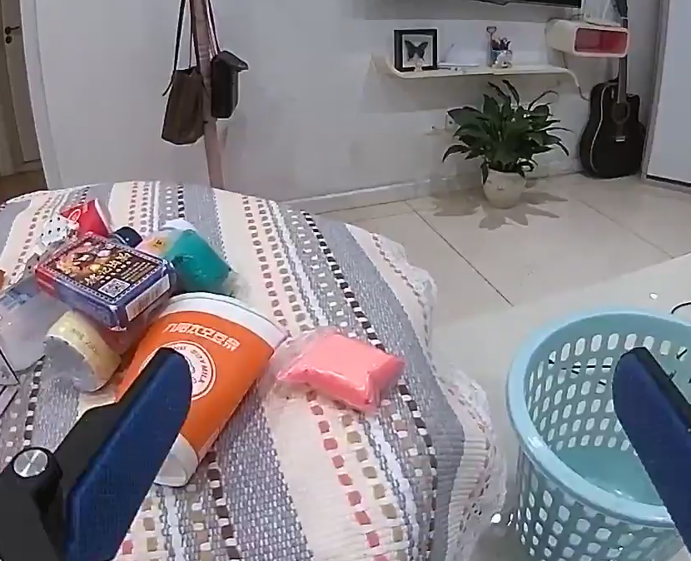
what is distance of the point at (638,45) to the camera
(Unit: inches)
87 inches

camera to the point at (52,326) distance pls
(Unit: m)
0.30 metres

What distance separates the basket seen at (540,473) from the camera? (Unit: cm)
34 centimetres

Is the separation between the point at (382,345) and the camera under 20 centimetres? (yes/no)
No

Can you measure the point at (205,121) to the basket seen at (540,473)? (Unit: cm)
153 centimetres

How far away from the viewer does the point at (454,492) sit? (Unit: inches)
12 inches

